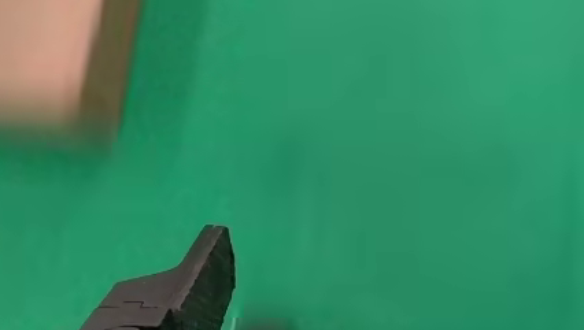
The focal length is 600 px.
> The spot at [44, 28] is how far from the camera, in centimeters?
It's about 42.7 centimeters away.
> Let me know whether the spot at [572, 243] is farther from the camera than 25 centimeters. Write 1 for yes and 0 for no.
1
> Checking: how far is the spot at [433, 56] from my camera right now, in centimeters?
37.3 centimeters.
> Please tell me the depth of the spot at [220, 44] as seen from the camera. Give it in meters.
It's roughly 0.402 meters from the lens.
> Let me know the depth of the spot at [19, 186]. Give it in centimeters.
Roughly 40.1 centimeters.
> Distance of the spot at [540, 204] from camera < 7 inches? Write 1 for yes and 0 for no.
0
